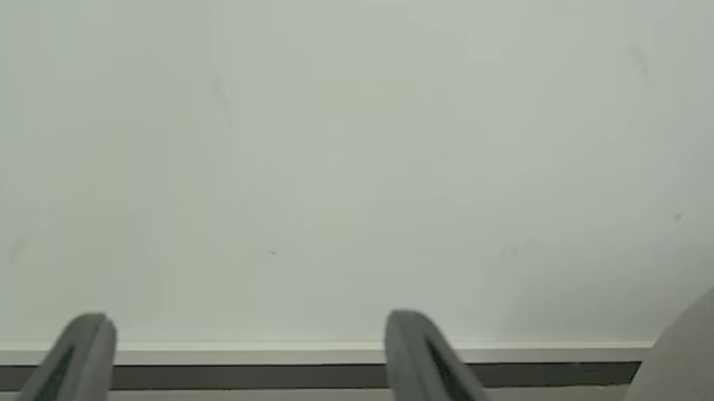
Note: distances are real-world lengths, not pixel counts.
The straight-line distance between point [670, 237] and point [126, 61] is 67.6 centimeters.
The picture puts point [197, 76] at a depth of 65.0 centimeters.
The distance separating point [694, 183] and point [225, 87] is roughly 56.2 centimeters.
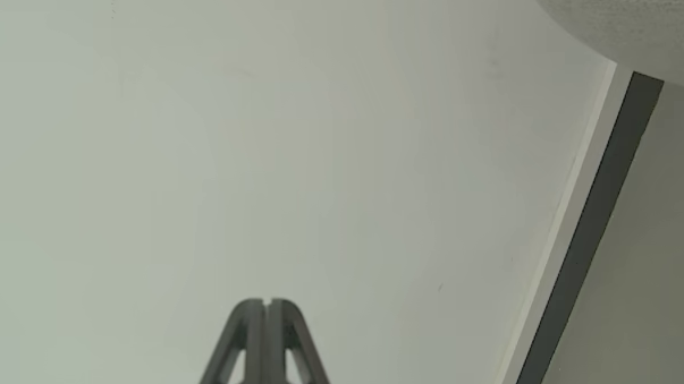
The straight-line distance between point [542, 280] and point [318, 0] is 45.1 centimeters.
The picture puts point [73, 211] at a depth of 61.8 centimeters.
The distance separating point [28, 329] and point [73, 211] is roughly 18.0 centimeters.
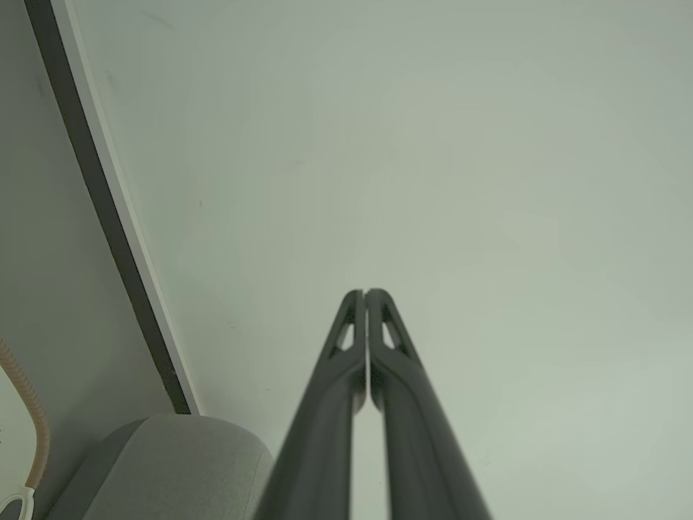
The straight-line distance between point [536, 321] and point [217, 177] is 68.7 centimeters.
The picture puts point [675, 201] at a depth of 61.3 centimeters.
The distance separating point [675, 201] and point [530, 39] is roughly 38.6 centimeters.
